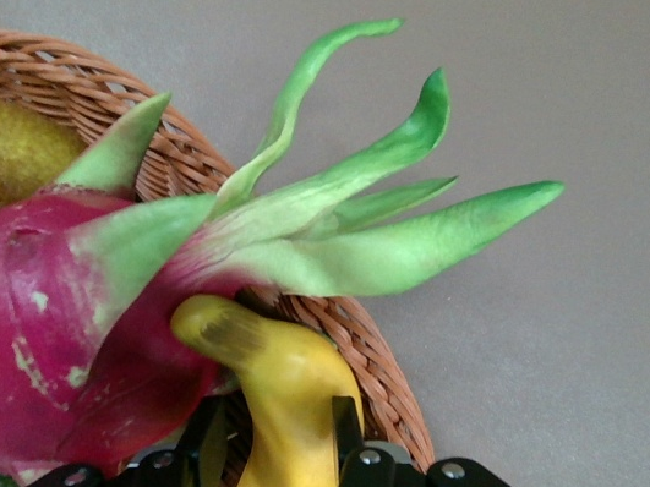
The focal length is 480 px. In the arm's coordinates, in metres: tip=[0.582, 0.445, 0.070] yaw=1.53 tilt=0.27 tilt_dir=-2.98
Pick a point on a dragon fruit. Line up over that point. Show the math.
Dragon fruit: pixel (23, 334)
Going straight down, the gripper lands at: (277, 448)
Offset right in the image: about -0.069 m
Offset up in the image: about 0.038 m
Image right, in the arm's axes = (cos(yaw), sin(yaw)) = (cos(1.53), sin(1.53)) = (0.041, 0.999)
Image up, in the arm's axes = (-sin(yaw), cos(yaw)) = (-0.999, 0.041)
Move = offset right * image right + offset up * image up = -0.069 * (0.041, 0.999) + 0.038 * (-0.999, 0.041) = (-0.041, -0.067) m
Goal = tip + move = (0.582, 0.445) + (-0.041, -0.067) = (0.541, 0.378) m
Distance to move = sqrt((-0.041)^2 + (-0.067)^2) = 0.079 m
Lined up before the move (within 0.02 m)? 0.079 >= 0.02, so no
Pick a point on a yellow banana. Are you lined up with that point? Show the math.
Yellow banana: pixel (282, 409)
Going straight down, the gripper lands at: (277, 448)
Offset right in the image: about 0.003 m
Offset up in the image: about 0.015 m
Image right, in the arm's axes = (cos(yaw), sin(yaw)) = (cos(1.53), sin(1.53)) = (0.041, 0.999)
Image up, in the arm's axes = (-sin(yaw), cos(yaw)) = (-0.999, 0.041)
Move = offset right * image right + offset up * image up = 0.003 * (0.041, 0.999) + 0.015 * (-0.999, 0.041) = (-0.015, 0.004) m
Goal = tip + move = (0.582, 0.445) + (-0.015, 0.004) = (0.567, 0.449) m
Distance to move = sqrt((-0.015)^2 + 0.004^2) = 0.016 m
Lined up (within 0.02 m)? 0.016 < 0.02, so yes
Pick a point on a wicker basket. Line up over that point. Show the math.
Wicker basket: pixel (395, 404)
Going straight down, the gripper lands at: (277, 448)
Offset right in the image: about 0.043 m
Offset up in the image: about 0.013 m
Image right, in the arm's axes = (cos(yaw), sin(yaw)) = (cos(1.53), sin(1.53)) = (0.041, 0.999)
Image up, in the arm's axes = (-sin(yaw), cos(yaw)) = (-0.999, 0.041)
Move = offset right * image right + offset up * image up = 0.043 * (0.041, 0.999) + 0.013 * (-0.999, 0.041) = (-0.011, 0.043) m
Goal = tip + move = (0.582, 0.445) + (-0.011, 0.043) = (0.571, 0.488) m
Distance to move = sqrt((-0.011)^2 + 0.043^2) = 0.044 m
Lined up before the move (within 0.02 m)? 0.044 >= 0.02, so no
